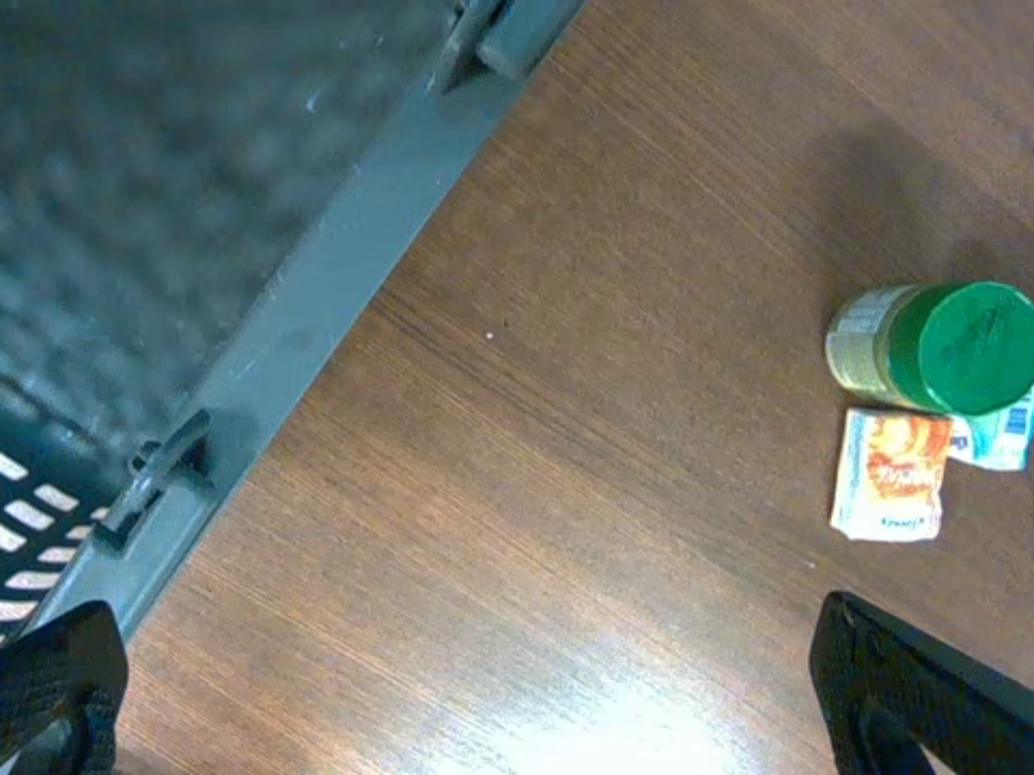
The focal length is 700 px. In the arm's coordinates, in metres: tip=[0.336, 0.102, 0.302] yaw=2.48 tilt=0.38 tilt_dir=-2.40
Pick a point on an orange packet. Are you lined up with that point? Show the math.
Orange packet: at (895, 448)
Where the gripper would land: (435, 404)
Offset right in the image ≈ 0.265 m
Offset up in the image ≈ -0.022 m
Image right, in the arm's axes = (cos(yaw), sin(yaw)) = (cos(2.48), sin(2.48)) = (-0.789, 0.614)
Image up, in the arm's axes = (-sin(yaw), cos(yaw)) = (-0.614, -0.789)
Move = offset right · image right + offset up · image up = 0.265 · (-0.789, 0.614) + (-0.022) · (-0.614, -0.789) = (-0.196, 0.180) m
New position = tip + move = (0.336, 0.102) + (-0.196, 0.180) = (0.140, 0.282) m
Distance to move = √((-0.196)² + 0.180²) = 0.266 m
Lined up (within 0.02 m)? 0.266 ≥ 0.02, so no
